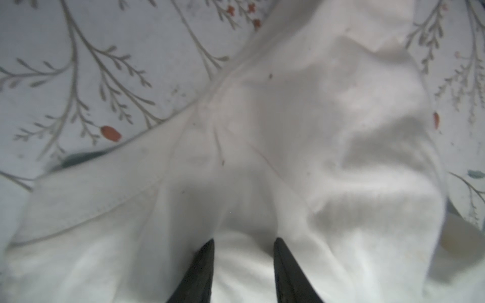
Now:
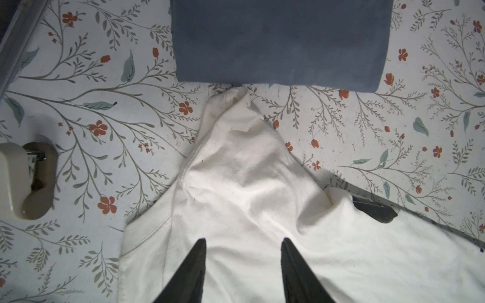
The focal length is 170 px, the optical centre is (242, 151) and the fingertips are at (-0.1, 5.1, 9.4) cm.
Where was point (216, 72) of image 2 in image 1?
out of view
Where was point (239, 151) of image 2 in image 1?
[350, 87]
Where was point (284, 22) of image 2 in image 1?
out of view
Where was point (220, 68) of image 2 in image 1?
out of view
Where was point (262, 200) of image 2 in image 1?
[360, 206]
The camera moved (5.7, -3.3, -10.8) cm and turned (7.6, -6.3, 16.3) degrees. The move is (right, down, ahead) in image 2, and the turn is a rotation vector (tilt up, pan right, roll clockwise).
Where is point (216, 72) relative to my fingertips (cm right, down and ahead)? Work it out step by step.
Same point in image 1: out of view, so can't triangulate
Depth ≈ 17.8 cm
Right of the camera ≈ -2.7 cm
Down from the camera ≈ -7.7 cm
Offset = (right, down, depth) − fingertips = (-2.7, -7.7, 17.8) − (-0.1, 5.1, 9.4) = (-2.6, -12.8, 8.4) cm
If I closed now, would that point be between the fingertips? no
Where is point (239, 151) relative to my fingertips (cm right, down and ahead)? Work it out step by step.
Same point in image 1: (350, 87)
Lens distortion: small
Without the rotation = (350, 87) rotated by (-7.6, 6.3, -16.3) degrees = (351, 77)
Parallax in x = 351 − 239 = 112 px
Pixels from centre = 351 − 242 = 109 px
Depth = (focal length × move right − pixels from centre × move ahead) / parallax = (170 × 5.7 − 109 × (-10.8)) / 112 = (969 − (-1177.2)) / 112 = 2146.2 / 112 = 19.2 cm
Right of the camera = (x − centre x) × depth / focal length = (239 − 242) × 19.2 / 170 = -0.3 cm
Down from the camera = (y − centre y) × depth / focal length = (151 − 151) × 19.2 / 170 = 0.0 cm
Offset = (right, down, depth) − fingertips = (-0.3, 0.0, 19.2) − (-0.1, 5.1, 9.4) = (-0.2, -5.1, 9.8) cm
If I closed now, would that point be between the fingertips? no
